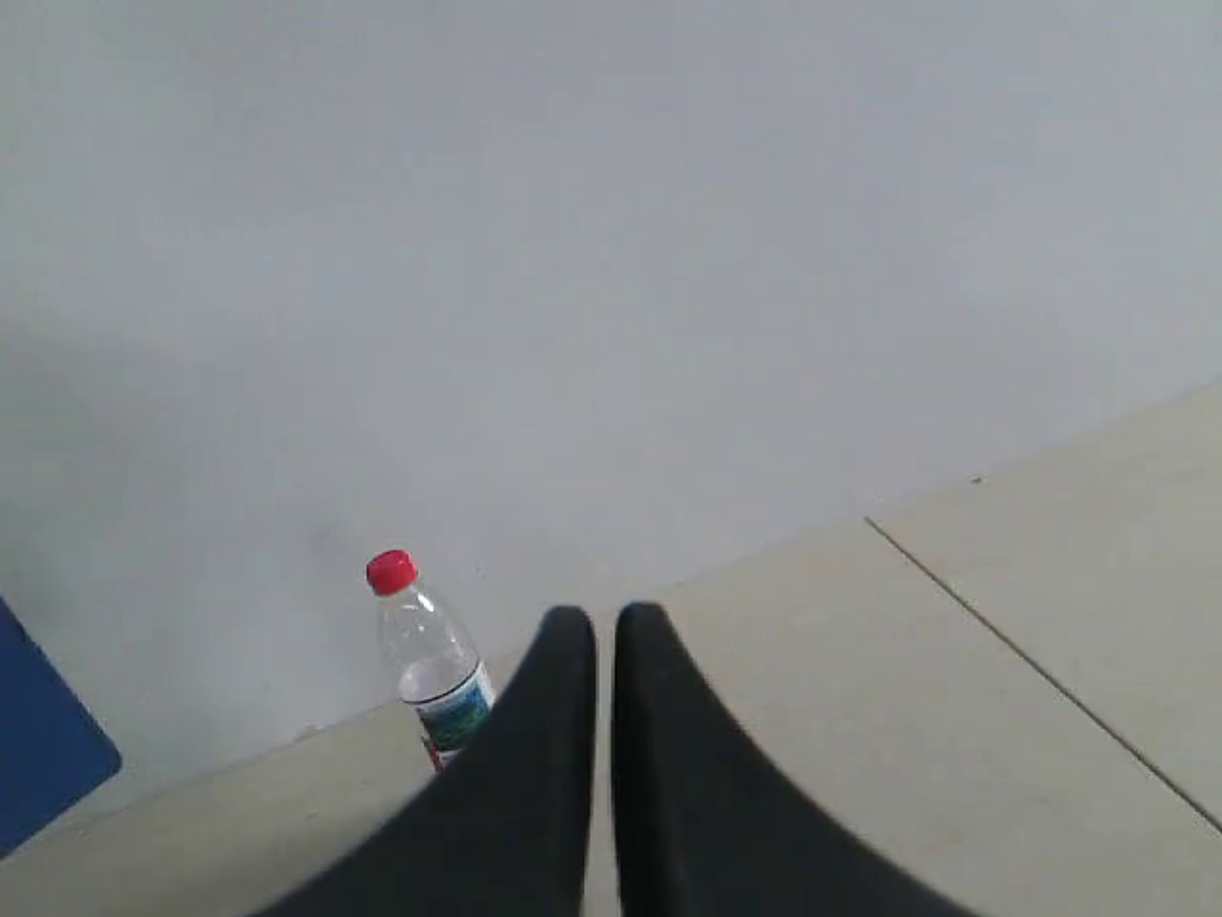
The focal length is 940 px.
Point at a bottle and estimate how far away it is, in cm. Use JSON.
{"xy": [430, 654], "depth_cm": 68.8}
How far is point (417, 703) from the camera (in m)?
0.699
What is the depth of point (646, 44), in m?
0.746
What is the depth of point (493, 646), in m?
0.908
